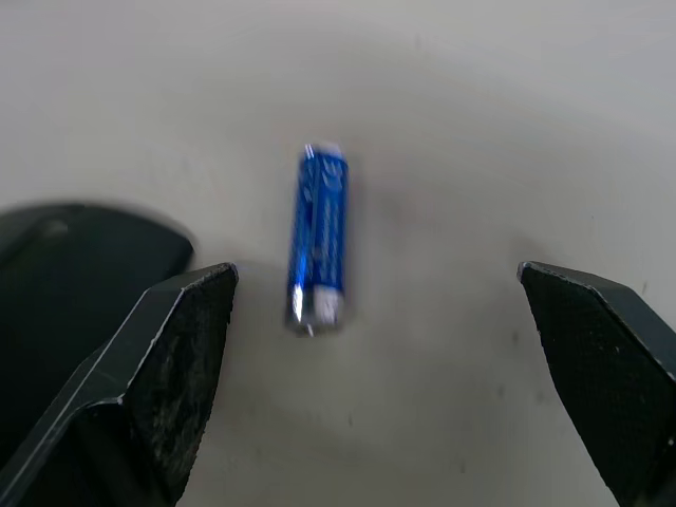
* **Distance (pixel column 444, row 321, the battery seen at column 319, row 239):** 0.037 m
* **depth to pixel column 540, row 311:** 0.091 m
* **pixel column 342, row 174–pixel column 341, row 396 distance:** 0.057 m
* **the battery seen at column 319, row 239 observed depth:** 0.103 m
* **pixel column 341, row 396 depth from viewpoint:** 0.094 m
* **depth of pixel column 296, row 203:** 0.112 m
